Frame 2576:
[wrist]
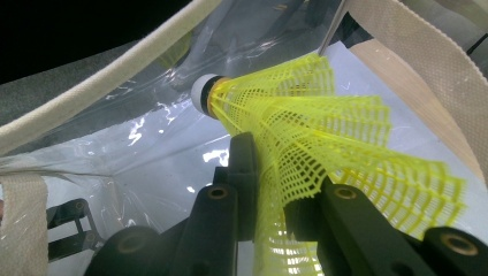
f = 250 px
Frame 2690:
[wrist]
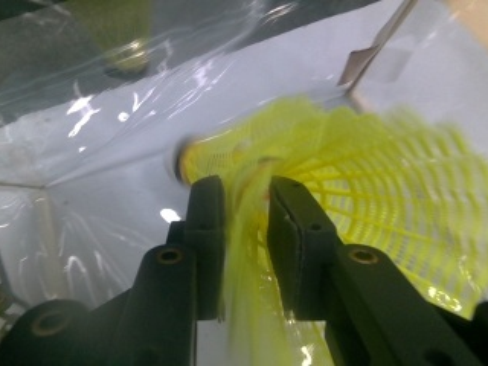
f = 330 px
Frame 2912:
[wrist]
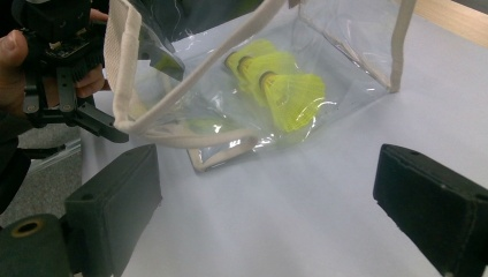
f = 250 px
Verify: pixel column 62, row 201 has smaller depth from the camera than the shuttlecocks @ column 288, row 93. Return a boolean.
False

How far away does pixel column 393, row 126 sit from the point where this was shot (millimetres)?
259 mm.

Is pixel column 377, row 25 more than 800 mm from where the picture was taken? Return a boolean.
False

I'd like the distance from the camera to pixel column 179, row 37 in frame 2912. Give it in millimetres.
421 mm.

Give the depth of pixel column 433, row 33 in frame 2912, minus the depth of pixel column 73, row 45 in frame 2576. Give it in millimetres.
-616 mm.

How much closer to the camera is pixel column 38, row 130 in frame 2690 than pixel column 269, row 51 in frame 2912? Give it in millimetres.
63 mm.

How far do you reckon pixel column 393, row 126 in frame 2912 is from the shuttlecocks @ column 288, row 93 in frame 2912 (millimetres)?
116 mm.

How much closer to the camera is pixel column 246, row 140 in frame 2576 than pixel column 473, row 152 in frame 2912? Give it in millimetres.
121 mm.

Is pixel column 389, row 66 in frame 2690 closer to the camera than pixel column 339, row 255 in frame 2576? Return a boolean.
False

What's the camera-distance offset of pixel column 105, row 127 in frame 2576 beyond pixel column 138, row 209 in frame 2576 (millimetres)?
51 mm.

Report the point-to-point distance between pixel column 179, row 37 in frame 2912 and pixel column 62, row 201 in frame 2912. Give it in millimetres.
1079 mm.

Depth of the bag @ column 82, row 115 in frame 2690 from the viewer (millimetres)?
240 mm.

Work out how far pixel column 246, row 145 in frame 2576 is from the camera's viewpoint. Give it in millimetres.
101 mm.

